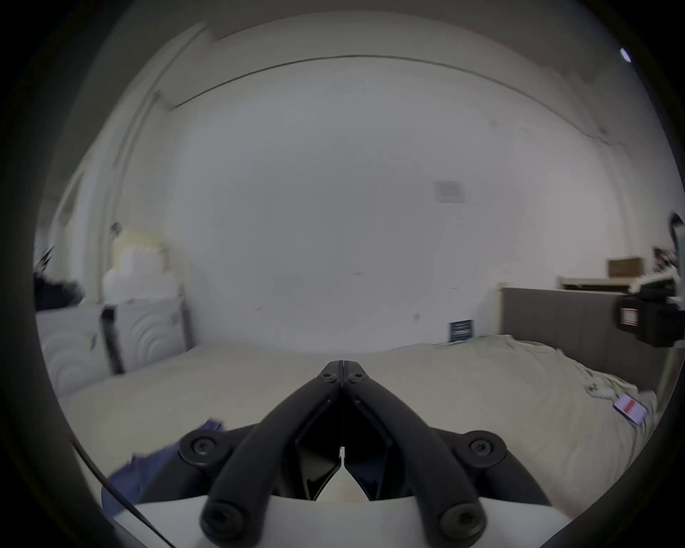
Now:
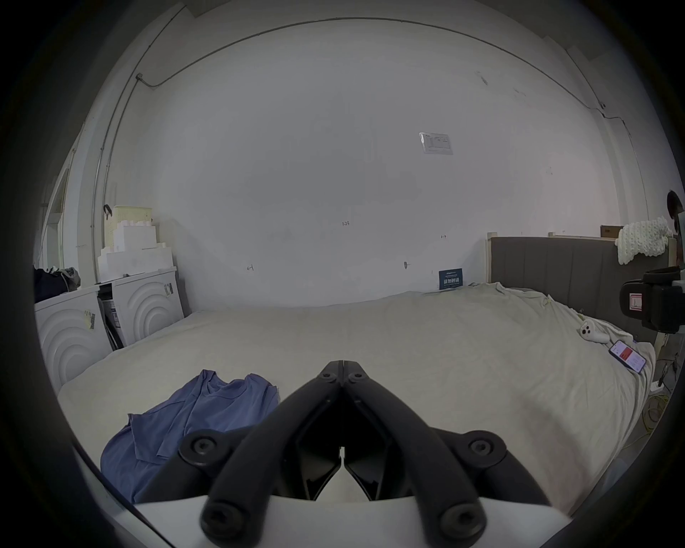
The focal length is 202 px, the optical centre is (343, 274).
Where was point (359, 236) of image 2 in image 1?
[371, 286]
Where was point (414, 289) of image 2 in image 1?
[424, 340]
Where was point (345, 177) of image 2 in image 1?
[360, 224]
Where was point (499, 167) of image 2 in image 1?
[511, 214]
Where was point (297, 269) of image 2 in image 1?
[306, 316]
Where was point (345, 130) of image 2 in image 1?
[362, 174]
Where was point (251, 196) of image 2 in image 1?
[264, 236]
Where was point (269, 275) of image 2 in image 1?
[277, 319]
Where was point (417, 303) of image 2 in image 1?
[428, 359]
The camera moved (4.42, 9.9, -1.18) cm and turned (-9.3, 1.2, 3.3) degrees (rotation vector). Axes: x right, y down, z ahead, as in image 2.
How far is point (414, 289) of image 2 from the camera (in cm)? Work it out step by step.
Match in image 1: (424, 340)
Lens distortion: too large to triangulate
Estimated depth ≈ 121.4 cm
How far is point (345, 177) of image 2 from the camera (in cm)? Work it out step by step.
Match in image 1: (360, 224)
Lens distortion: too large to triangulate
Estimated depth ≈ 112.2 cm
